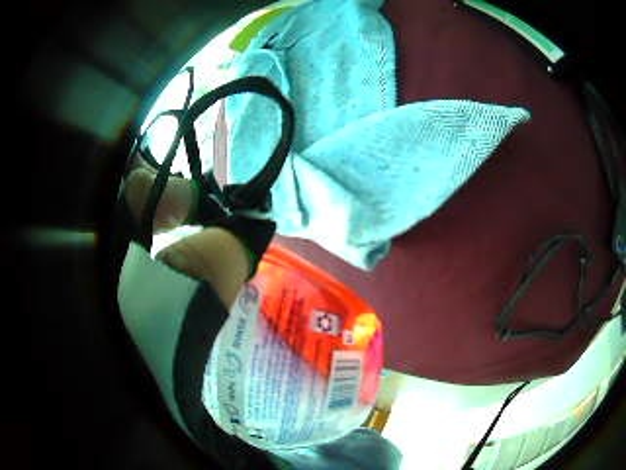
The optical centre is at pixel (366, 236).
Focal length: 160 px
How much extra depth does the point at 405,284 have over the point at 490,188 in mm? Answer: 61 mm
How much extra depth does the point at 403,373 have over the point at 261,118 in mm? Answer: 119 mm
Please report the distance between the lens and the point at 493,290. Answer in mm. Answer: 103 mm
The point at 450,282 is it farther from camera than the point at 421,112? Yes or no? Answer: Yes
